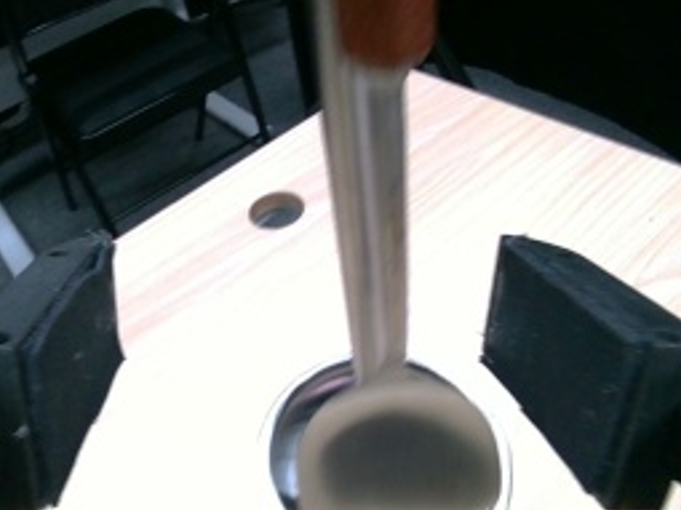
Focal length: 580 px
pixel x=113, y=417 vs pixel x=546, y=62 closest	pixel x=113, y=417
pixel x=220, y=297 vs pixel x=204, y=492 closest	pixel x=204, y=492
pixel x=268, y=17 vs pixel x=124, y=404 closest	pixel x=124, y=404
